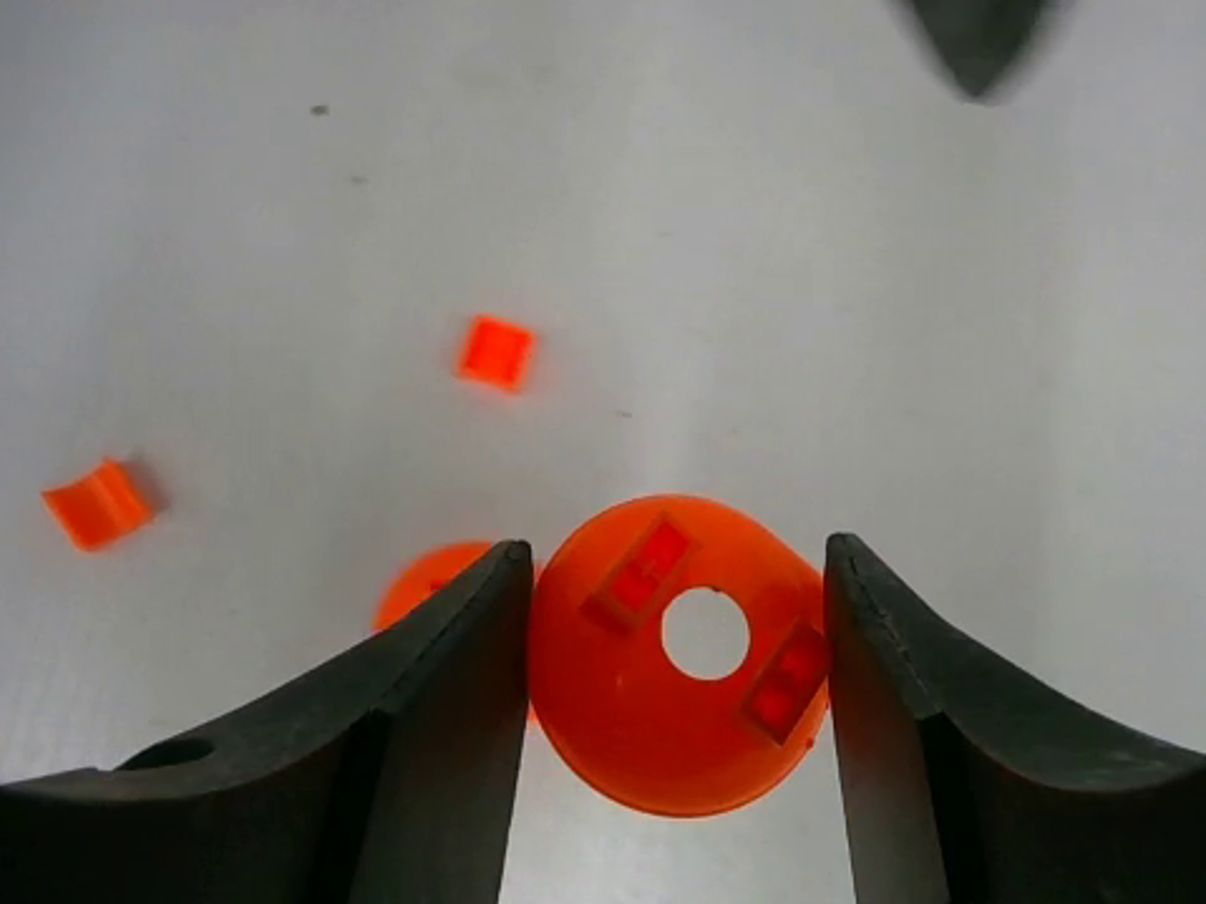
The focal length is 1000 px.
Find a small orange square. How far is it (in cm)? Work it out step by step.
Position in the image: (497, 353)
Opposite edges: (466, 344), (526, 362)
Apparent size = √((526 - 466)² + (362 - 344)²) = 63 px
Actual size ≈ 1.6 cm
Distance = focal length · actual size / apparent size = 1000 · 1.6 / 63 = 25.4 cm
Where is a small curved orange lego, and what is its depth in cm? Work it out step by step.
Position in the image: (99, 509)
Opposite edges: (84, 477), (118, 536)
Apparent size = √((118 - 84)² + (536 - 477)²) = 68 px
Actual size ≈ 1.6 cm
Distance = focal length · actual size / apparent size = 1000 · 1.6 / 68 = 23.5 cm
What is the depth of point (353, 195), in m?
0.26
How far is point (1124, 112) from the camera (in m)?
0.34
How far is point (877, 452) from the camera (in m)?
0.28
